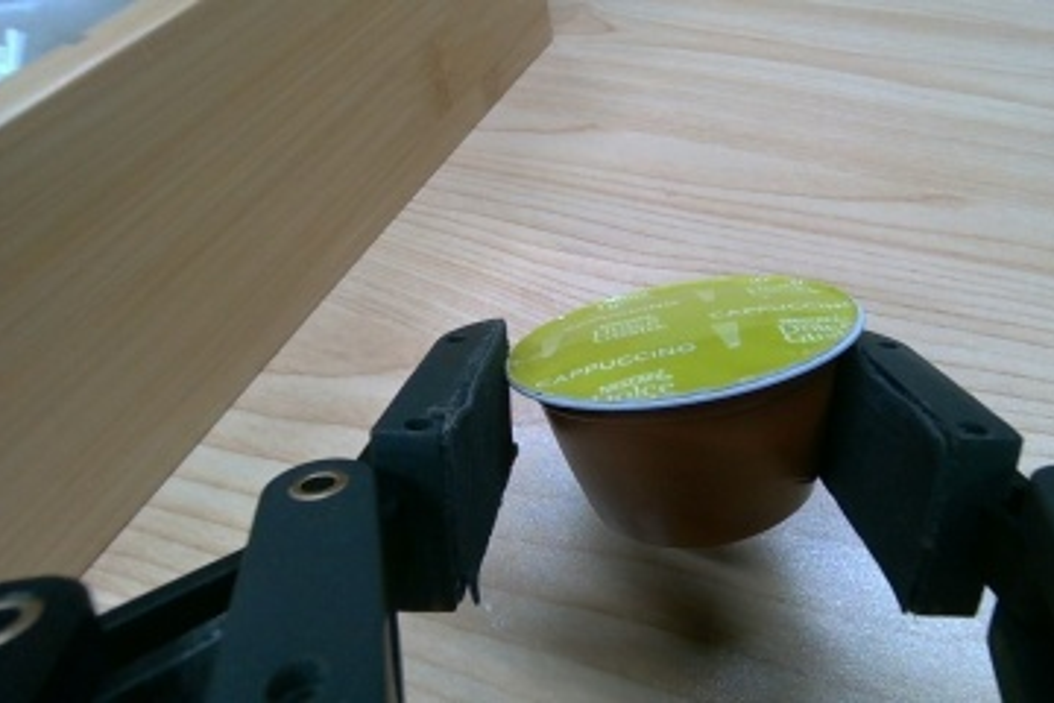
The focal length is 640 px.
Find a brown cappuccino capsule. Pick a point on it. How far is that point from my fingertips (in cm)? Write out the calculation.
Where the fingertips would meet: pixel (663, 400), depth ≈ 11.2 cm
Brown cappuccino capsule: pixel (677, 373), depth ≈ 7.8 cm
Forward = object depth - fingertip depth = 7.8 - 11.2 = -3.4 cm
Right of the fingertips ≈ -0.1 cm
Down from the fingertips ≈ -0.6 cm
Straight-line distance = √(forward² + right² + down²) = √((-3.4)² + (-0.1)² + (-0.6)²) = 3.5 cm
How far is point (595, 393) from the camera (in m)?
0.078
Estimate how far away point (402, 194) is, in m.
0.191
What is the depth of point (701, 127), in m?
0.206
